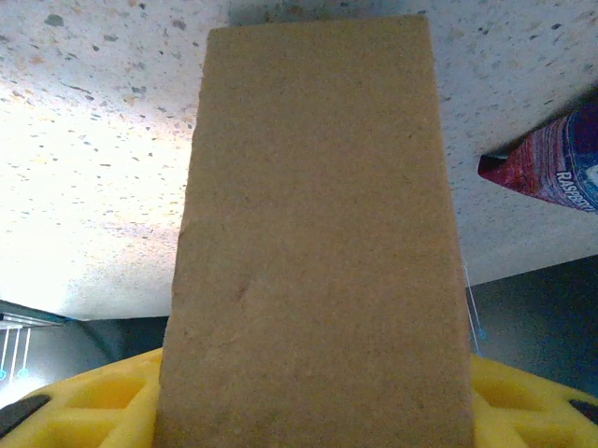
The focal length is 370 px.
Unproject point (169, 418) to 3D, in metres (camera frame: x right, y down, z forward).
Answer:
(-0.022, 0.033, 0.061)

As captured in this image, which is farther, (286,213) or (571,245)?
(571,245)

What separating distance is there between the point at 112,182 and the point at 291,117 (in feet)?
0.409

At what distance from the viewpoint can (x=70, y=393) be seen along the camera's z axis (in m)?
0.063

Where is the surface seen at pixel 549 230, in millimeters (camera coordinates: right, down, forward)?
(220, 6, 315)

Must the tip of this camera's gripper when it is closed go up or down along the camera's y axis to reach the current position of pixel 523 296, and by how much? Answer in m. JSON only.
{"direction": "down", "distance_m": 0.077}

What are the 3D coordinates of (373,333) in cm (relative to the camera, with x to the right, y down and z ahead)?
(1.2, 1.8, 6.1)

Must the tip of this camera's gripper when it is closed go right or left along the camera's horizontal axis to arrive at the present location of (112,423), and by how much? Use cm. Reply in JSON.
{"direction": "left", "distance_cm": 3.1}

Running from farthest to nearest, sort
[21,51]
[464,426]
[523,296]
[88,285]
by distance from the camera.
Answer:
1. [523,296]
2. [88,285]
3. [21,51]
4. [464,426]

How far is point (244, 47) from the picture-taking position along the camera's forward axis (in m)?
0.081

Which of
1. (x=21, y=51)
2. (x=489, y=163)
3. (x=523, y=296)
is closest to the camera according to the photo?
(x=21, y=51)

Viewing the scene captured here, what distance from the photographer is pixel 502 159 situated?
16.5cm

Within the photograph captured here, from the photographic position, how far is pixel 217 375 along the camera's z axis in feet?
0.202

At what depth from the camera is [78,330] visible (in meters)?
0.742

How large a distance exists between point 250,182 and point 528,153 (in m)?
0.135

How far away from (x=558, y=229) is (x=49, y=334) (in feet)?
2.850

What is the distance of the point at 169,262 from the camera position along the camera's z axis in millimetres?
317

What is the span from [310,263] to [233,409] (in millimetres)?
27

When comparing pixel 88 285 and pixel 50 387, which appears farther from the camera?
pixel 88 285

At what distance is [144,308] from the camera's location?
59.8 centimetres

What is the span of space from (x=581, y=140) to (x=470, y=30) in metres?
0.068

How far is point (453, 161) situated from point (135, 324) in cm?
77.1

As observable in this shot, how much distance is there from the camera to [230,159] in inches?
2.87

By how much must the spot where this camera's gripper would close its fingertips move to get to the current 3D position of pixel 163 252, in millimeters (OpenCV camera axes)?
(-107, -12, 190)

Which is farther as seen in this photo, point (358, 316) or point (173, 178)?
point (173, 178)

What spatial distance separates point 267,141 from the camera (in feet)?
0.240

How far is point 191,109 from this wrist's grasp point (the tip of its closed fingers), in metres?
0.086
